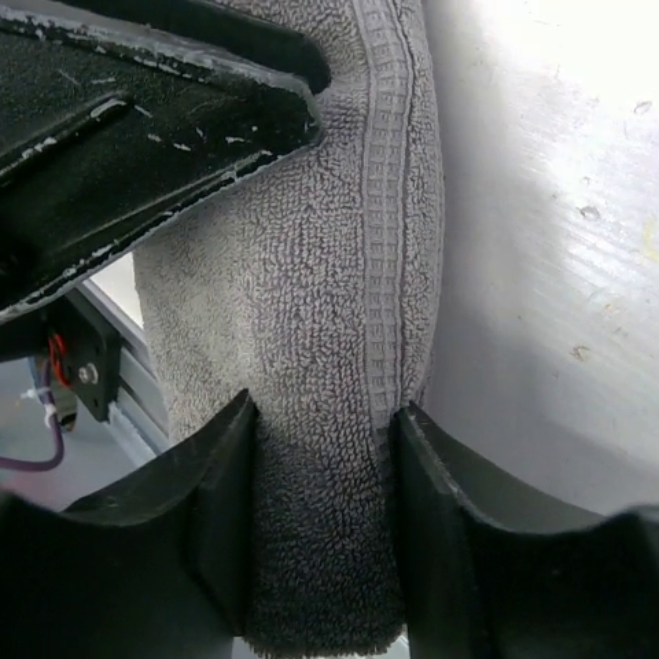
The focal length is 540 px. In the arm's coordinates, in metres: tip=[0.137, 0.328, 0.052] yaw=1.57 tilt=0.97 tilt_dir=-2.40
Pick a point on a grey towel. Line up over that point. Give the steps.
Grey towel: pixel (290, 291)
Spot straight below the gripper: (418, 371)
Offset right in the picture ≈ 0.006 m, ignoring height (the point only appears left of the landing spot because of the viewpoint)
Offset up in the picture ≈ 0.033 m
Picture right, in the arm's axes = (cos(yaw), sin(yaw)) = (cos(1.57), sin(1.57)) = (0.001, 1.000)
Picture up, in the arm's axes = (-sin(yaw), cos(yaw)) = (-1.000, 0.001)
Move = offset right · picture right + offset up · picture up = 0.006 · (0.001, 1.000) + 0.033 · (-1.000, 0.001) = (-0.033, 0.006) m
New position = tip + move = (0.137, 0.328) + (-0.033, 0.006) = (0.104, 0.334) m
Length of the move = √((-0.033)² + 0.006²) = 0.034 m
Lined up to begin with (within 0.02 m)? 0.034 ≥ 0.02, so no
